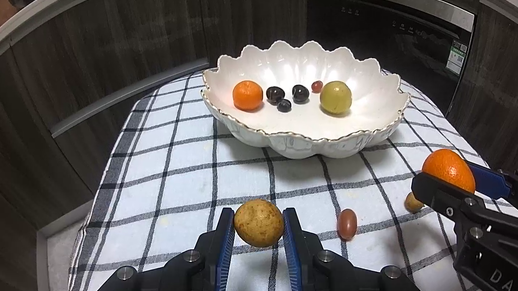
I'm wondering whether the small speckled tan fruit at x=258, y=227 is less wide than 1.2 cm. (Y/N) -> N
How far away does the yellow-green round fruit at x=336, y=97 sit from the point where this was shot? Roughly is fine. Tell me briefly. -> 29 cm, roughly.
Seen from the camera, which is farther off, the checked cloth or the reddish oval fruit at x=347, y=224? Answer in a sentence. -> It would be the checked cloth.
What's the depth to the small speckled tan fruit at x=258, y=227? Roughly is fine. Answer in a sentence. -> That's 11 cm.
